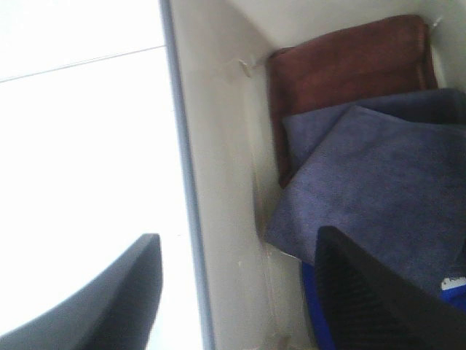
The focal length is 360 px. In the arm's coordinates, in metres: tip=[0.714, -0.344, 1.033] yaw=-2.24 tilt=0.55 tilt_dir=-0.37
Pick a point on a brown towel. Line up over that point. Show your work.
Brown towel: at (342, 65)
Spot straight below the gripper: (270, 232)
Offset right in the image ≈ 0.076 m
Offset up in the image ≈ 0.173 m
Image right, in the arm's axes = (cos(yaw), sin(yaw)) = (cos(-2.24), sin(-2.24)) = (-0.620, -0.784)
Image up, in the arm's axes = (-sin(yaw), cos(yaw)) = (0.784, -0.620)
Move = offset right × image right + offset up × image up = 0.076 × (-0.620, -0.784) + 0.173 × (0.784, -0.620) = (0.089, -0.167) m
Target = tip + move = (0.714, -0.344) + (0.089, -0.167) = (0.803, -0.511) m
Length of the move = √(0.089² + (-0.167)²) = 0.189 m
Lined up before moving (within 0.02 m)? 0.189 ≥ 0.02, so no
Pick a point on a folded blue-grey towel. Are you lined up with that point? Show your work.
Folded blue-grey towel: at (378, 168)
Spot straight below the gripper: (270, 232)
Offset right in the image ≈ 0.100 m
Offset up in the image ≈ 0.060 m
Image right, in the arm's axes = (cos(yaw), sin(yaw)) = (cos(-2.24), sin(-2.24)) = (-0.620, -0.784)
Image up, in the arm's axes = (-sin(yaw), cos(yaw)) = (0.784, -0.620)
Move = offset right × image right + offset up × image up = 0.100 × (-0.620, -0.784) + 0.060 × (0.784, -0.620) = (-0.015, -0.116) m
Target = tip + move = (0.714, -0.344) + (-0.015, -0.116) = (0.699, -0.460) m
Length of the move = √((-0.015)² + (-0.116)²) = 0.117 m
Lined up (within 0.02 m)? 0.117 ≥ 0.02, so no
